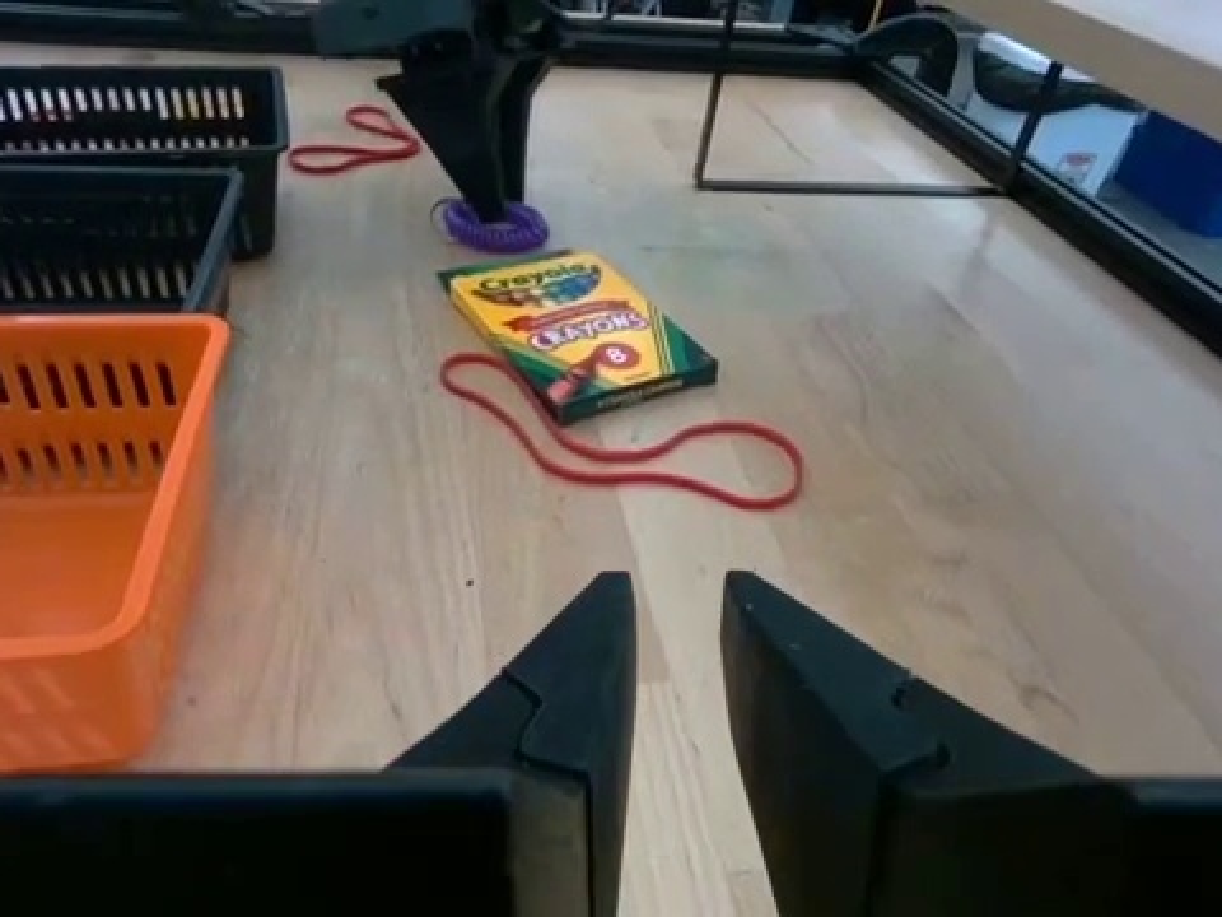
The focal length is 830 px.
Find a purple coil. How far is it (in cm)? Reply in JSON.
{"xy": [507, 238], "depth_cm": 39.4}
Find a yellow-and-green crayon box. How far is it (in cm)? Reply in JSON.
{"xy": [599, 352], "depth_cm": 31.3}
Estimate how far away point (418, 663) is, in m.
0.214
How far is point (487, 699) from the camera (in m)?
0.070
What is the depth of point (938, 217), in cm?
48.0
